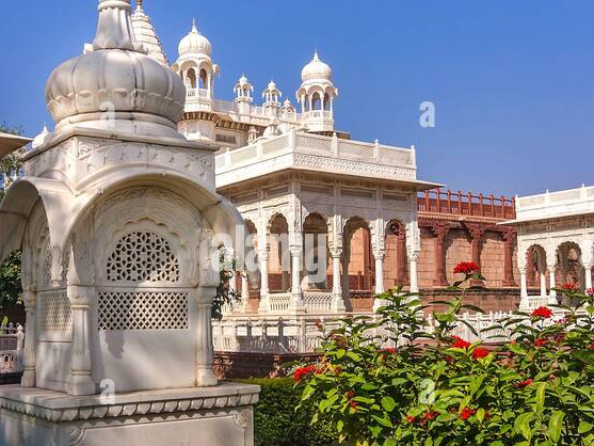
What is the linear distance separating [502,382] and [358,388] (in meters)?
0.94

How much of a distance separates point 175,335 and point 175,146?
4.11 ft

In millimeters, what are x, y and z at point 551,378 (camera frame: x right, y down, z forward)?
(1248, 767, 3484)

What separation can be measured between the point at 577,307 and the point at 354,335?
54.3 inches

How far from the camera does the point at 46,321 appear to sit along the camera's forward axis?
4737mm

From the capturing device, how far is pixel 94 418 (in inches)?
158

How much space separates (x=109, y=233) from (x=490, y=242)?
35978 mm

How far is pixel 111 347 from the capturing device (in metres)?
4.42

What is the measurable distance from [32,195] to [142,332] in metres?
1.17

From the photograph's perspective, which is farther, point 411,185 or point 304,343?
point 411,185

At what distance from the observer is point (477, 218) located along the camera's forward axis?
37.7 m

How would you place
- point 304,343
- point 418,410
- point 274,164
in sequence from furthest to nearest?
1. point 274,164
2. point 304,343
3. point 418,410

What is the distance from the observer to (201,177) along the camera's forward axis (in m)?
4.83

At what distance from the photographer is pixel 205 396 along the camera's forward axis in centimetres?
444

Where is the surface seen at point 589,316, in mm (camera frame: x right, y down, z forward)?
(1585, 516, 3909)

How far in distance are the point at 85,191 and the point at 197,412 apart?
5.08 feet

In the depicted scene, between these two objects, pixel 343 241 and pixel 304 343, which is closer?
pixel 304 343

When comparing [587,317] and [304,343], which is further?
[304,343]

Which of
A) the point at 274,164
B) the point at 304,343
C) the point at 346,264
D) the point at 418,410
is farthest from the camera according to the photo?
the point at 346,264

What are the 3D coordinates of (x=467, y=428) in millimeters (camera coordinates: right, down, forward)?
(880, 1063, 3620)

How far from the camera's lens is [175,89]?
5146 mm

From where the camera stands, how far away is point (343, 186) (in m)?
25.0

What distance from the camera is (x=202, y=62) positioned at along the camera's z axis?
38.2 m
